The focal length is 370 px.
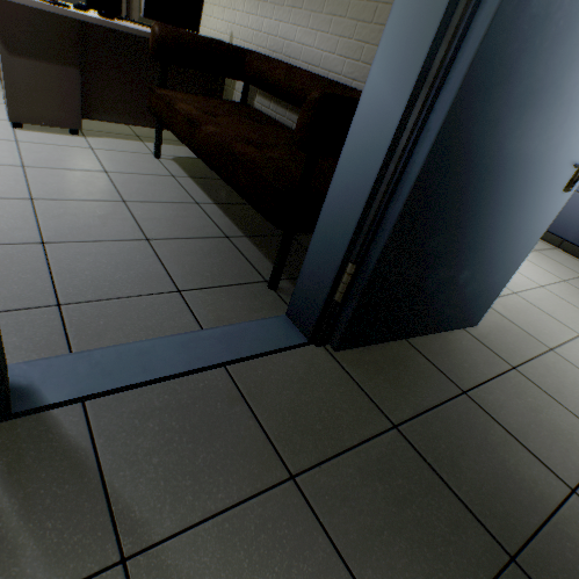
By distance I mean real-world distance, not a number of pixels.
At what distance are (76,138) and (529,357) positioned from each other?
12.1 feet

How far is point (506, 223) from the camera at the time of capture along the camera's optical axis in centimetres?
169

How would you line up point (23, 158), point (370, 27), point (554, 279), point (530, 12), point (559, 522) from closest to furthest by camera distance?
point (530, 12) < point (559, 522) < point (370, 27) < point (23, 158) < point (554, 279)

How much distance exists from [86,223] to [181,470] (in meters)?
1.55

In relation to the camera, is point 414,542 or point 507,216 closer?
point 414,542

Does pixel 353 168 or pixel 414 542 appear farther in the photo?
pixel 353 168

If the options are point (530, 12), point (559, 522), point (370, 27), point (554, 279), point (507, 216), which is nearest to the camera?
point (530, 12)

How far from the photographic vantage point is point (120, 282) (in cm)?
169

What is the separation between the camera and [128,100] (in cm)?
322

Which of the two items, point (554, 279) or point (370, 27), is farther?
point (554, 279)

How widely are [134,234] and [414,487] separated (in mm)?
1817

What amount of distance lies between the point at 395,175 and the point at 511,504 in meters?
1.20

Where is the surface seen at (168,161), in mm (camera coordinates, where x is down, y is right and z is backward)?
(-1105, -1059, -3236)

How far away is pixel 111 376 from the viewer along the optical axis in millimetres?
1220

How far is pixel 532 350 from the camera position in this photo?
224 centimetres

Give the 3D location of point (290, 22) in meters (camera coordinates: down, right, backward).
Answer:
(-2.01, 0.00, -2.87)

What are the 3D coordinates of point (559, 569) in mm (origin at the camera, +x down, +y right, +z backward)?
(862, 828, -1145)

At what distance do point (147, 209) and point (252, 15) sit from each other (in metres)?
2.11

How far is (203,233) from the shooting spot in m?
2.31

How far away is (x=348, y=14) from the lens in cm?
243

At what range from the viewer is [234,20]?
3.47m

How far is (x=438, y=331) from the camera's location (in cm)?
203

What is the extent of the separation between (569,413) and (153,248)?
226cm
